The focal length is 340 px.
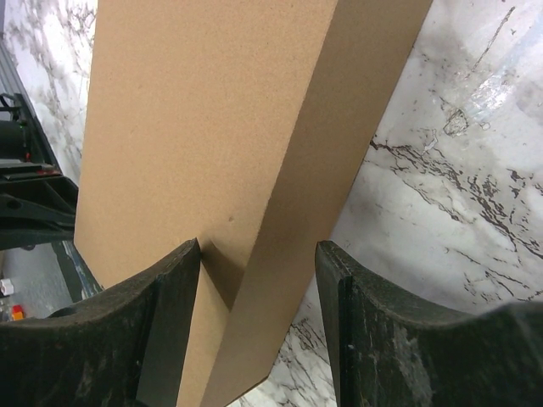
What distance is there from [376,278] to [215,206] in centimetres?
7.5

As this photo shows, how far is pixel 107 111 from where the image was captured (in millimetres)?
209

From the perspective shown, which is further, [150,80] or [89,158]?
[89,158]

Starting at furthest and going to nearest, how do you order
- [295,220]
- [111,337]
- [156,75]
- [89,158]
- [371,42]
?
[89,158], [156,75], [295,220], [371,42], [111,337]

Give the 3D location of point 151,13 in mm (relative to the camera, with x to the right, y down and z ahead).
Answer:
(-62, -97, 168)

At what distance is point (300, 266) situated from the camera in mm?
171

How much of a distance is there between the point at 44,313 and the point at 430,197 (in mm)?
682

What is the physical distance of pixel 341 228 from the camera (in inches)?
6.89

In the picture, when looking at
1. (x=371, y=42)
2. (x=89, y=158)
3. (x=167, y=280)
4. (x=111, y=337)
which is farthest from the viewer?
(x=89, y=158)

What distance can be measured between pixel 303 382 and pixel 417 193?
0.134 metres

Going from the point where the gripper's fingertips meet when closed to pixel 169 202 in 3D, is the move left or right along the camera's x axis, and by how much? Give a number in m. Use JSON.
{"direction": "left", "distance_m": 0.046}

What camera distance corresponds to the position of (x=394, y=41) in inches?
5.20

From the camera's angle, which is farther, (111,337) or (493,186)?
(493,186)

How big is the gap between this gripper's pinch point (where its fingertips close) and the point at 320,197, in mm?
35

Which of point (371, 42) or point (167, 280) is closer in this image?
point (167, 280)

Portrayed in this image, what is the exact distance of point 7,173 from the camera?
296 mm

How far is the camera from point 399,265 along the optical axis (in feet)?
0.512

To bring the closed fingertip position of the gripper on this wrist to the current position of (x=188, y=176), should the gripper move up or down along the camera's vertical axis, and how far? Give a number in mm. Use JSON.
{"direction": "up", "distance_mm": 31}

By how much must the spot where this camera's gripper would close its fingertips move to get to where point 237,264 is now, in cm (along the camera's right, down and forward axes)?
(-0.8, 0.7, -1.1)

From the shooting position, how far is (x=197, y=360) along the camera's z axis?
0.163 metres

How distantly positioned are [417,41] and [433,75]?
0.017 metres

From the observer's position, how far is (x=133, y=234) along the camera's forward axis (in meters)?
0.198

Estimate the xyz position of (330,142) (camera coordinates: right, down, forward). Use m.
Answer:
(0.023, -0.025, 0.134)

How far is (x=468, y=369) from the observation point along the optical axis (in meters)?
0.043

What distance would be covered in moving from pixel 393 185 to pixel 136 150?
139 mm

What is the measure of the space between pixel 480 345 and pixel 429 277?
11.7 cm

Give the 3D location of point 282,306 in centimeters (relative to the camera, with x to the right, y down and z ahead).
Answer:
(0.5, 5.5, 18.0)
